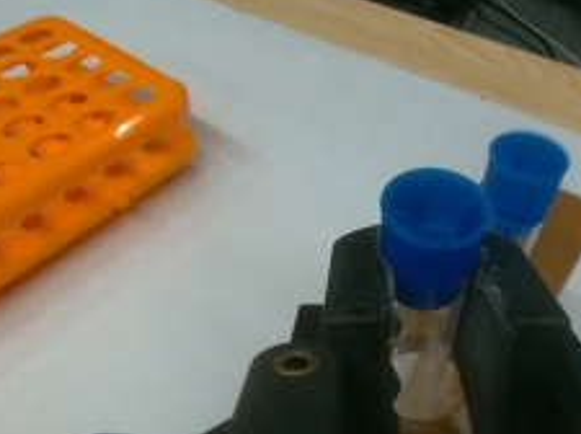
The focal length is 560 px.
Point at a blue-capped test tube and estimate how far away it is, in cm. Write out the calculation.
Location: (437, 213)
Edges: (435, 169), (435, 417)
Span in pixels = 417 - 169 = 248 px
Real span ~ 4.3 cm
Depth = focal length * real span / span in pixels = 560 * 4.3 / 248 = 9.7 cm
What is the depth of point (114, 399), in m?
0.22
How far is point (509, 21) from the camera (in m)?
1.67
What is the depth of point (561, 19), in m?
1.67
